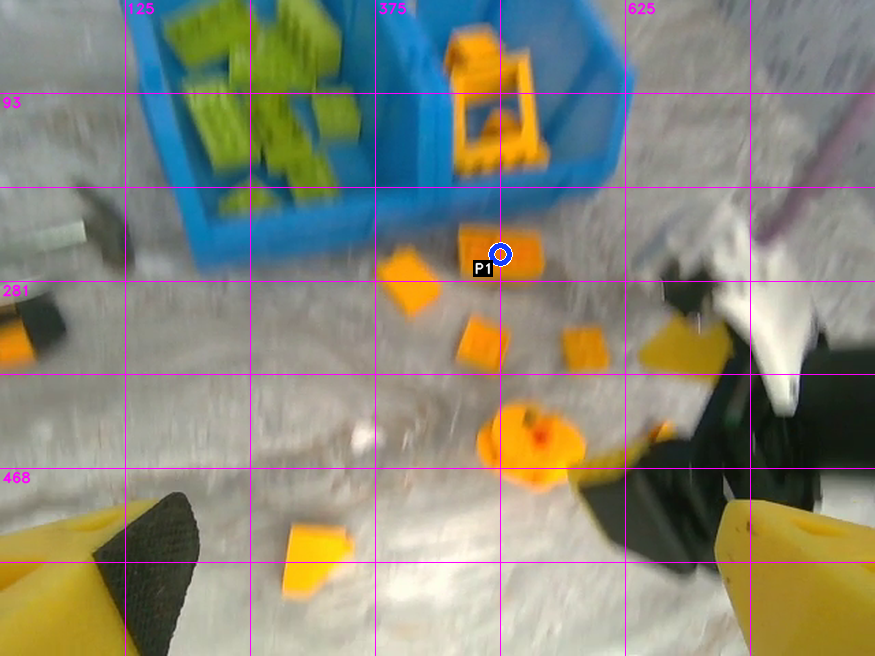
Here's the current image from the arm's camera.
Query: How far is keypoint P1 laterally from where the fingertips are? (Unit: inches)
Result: 1.4 inches to the right
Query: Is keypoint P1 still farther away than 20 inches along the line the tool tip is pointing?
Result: no
